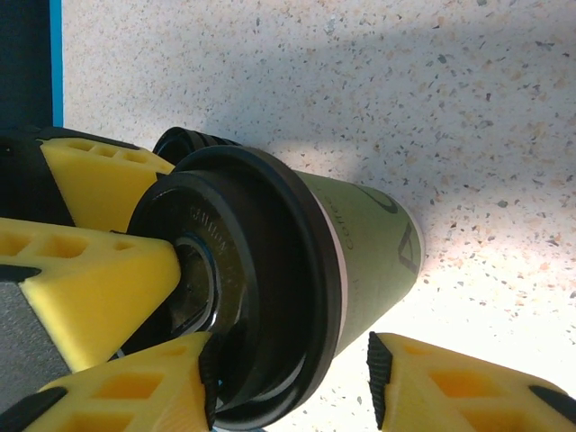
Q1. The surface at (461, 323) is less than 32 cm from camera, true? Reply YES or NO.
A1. YES

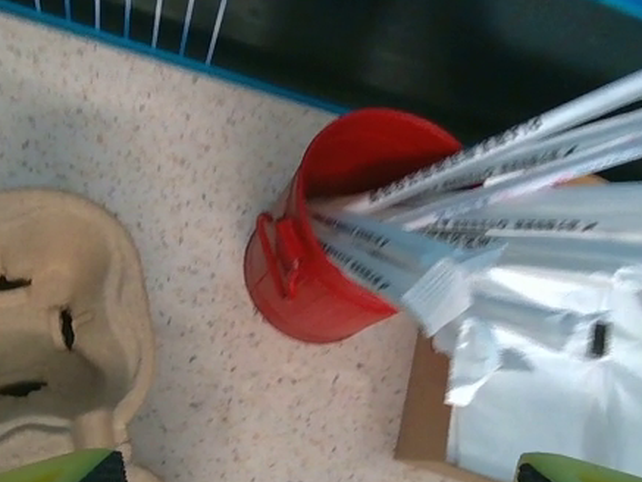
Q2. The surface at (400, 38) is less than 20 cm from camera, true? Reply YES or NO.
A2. NO

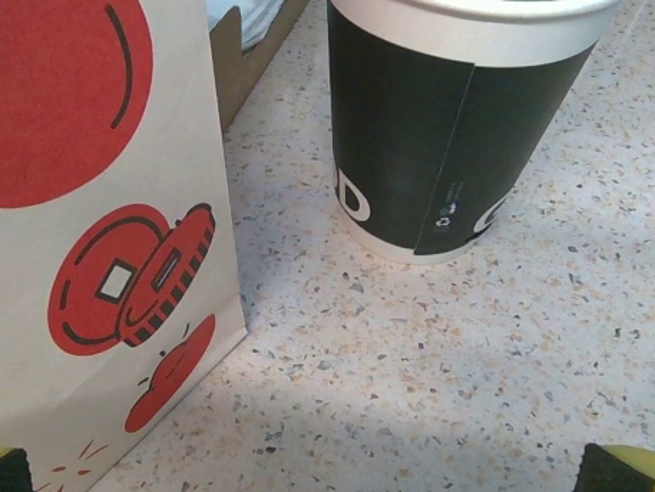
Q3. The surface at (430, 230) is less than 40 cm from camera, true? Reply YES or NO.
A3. YES

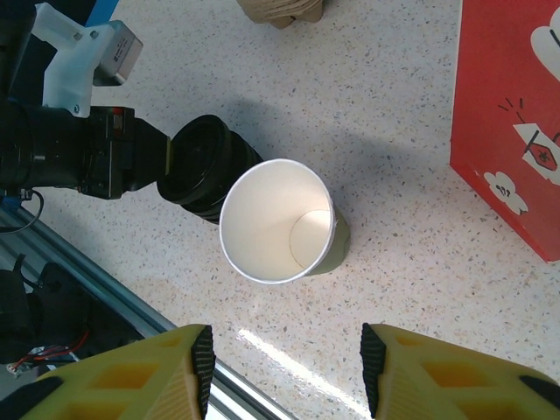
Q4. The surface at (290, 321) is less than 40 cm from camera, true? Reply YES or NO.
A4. YES

